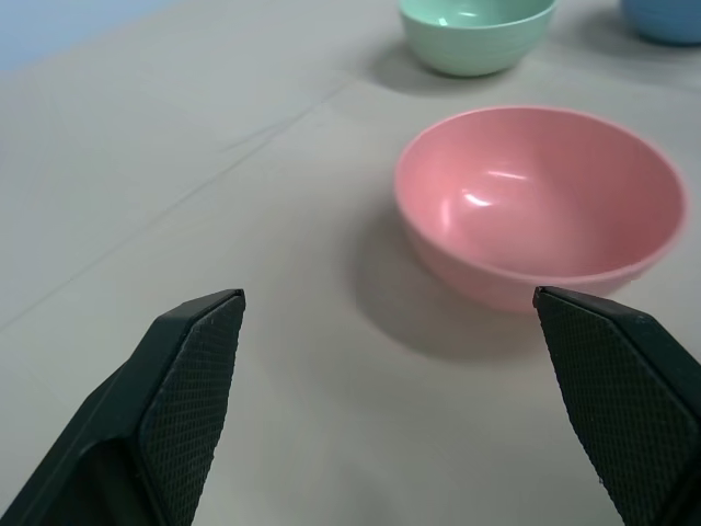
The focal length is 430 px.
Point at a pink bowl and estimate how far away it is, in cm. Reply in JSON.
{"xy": [519, 199], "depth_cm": 25.9}
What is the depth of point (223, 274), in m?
0.258
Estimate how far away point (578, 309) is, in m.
0.084
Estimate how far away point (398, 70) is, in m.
0.397
